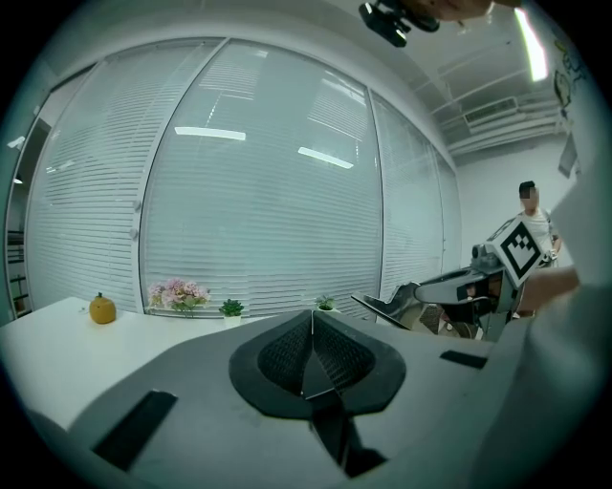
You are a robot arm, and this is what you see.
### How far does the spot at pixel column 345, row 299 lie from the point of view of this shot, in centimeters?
~63.9 centimeters.

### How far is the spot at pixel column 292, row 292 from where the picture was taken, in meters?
~0.537 meters.

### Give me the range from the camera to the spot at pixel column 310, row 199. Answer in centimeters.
~56.6 centimeters.

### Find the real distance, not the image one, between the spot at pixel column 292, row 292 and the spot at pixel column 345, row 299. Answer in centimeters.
~26.8 centimeters.

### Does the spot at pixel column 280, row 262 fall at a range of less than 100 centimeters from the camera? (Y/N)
Y.

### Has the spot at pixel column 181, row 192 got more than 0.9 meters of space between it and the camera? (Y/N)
N.

